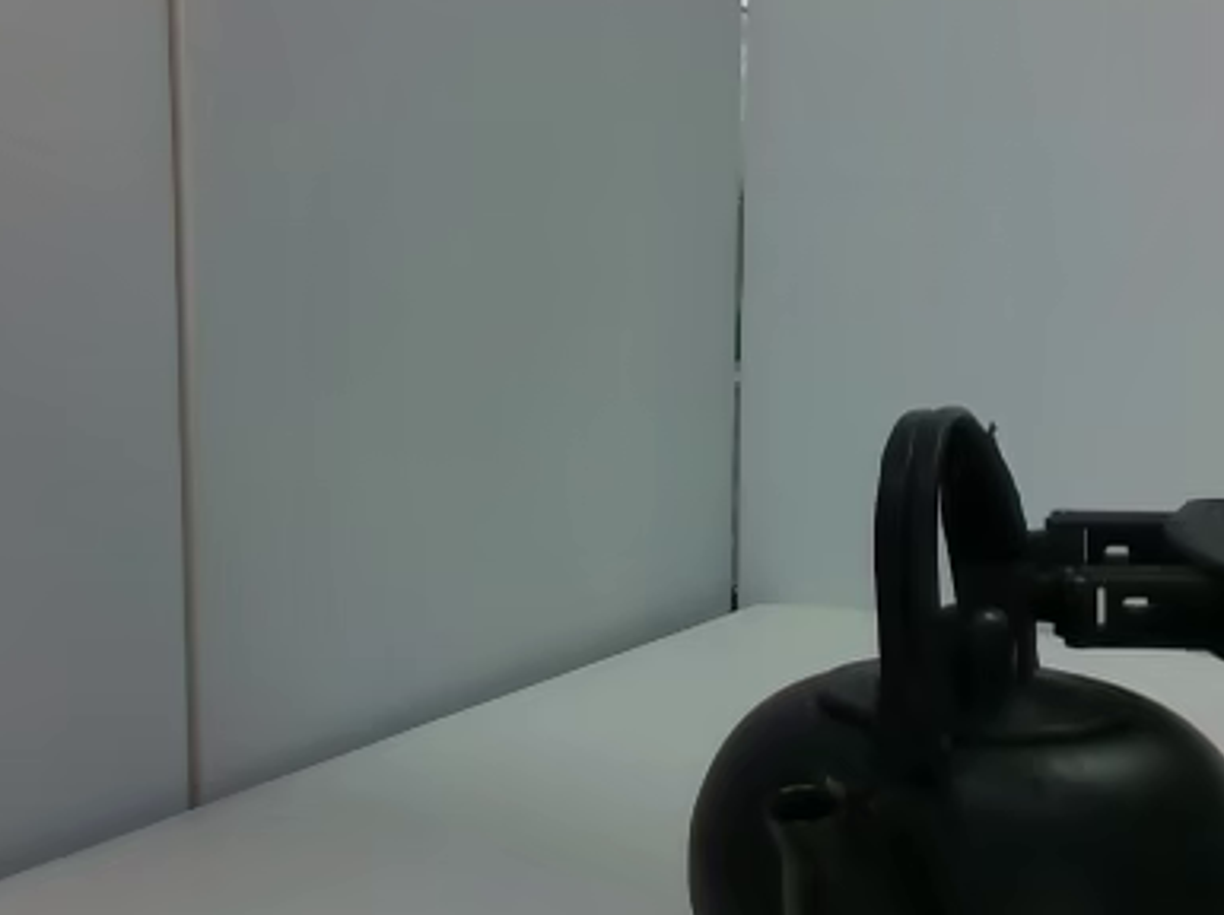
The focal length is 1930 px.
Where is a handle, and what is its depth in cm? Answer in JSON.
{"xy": [958, 659], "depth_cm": 44.6}
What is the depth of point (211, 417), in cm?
66.3
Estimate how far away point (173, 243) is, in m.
0.64
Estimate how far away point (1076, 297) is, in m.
0.88
